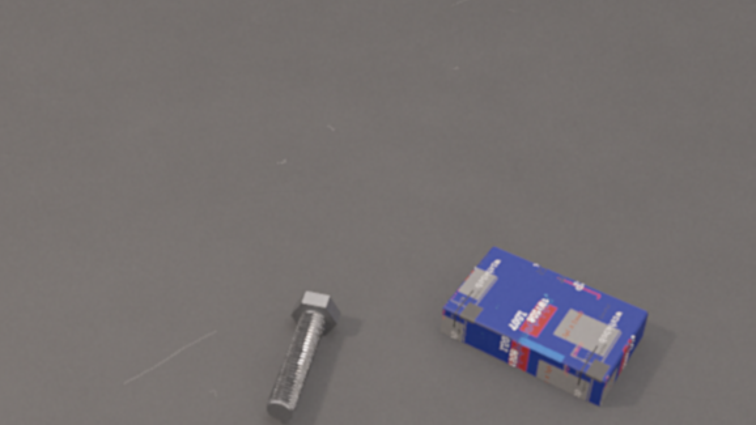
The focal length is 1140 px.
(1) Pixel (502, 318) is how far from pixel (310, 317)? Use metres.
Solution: 0.085m
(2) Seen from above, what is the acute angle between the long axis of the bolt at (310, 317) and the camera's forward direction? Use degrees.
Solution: 11 deg
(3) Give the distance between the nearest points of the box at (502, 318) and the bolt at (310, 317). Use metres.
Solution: 0.045m
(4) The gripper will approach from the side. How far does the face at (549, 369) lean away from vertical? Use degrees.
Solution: 0 deg
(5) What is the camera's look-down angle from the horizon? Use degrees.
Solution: 41 deg
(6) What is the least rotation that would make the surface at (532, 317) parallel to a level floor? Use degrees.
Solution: 0 deg
